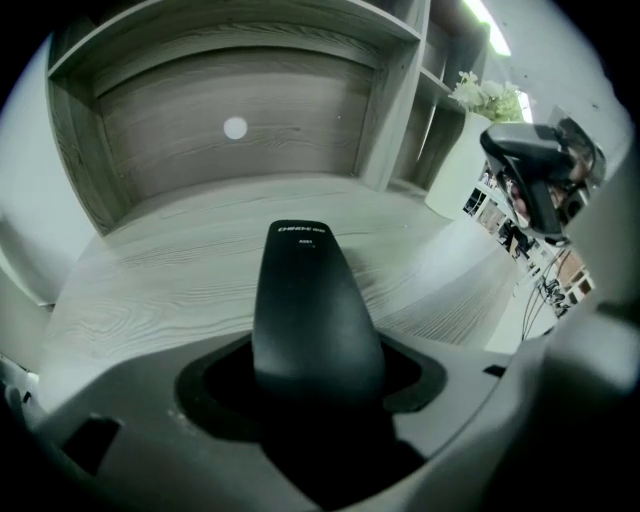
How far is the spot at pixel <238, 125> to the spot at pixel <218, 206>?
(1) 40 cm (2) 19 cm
(2) 19 cm
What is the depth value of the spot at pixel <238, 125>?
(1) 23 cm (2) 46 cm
(1) 23 cm
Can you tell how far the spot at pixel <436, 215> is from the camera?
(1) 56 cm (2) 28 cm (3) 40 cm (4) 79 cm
(2) 28 cm
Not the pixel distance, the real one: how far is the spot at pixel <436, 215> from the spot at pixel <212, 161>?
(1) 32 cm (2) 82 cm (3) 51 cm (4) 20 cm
(3) 51 cm
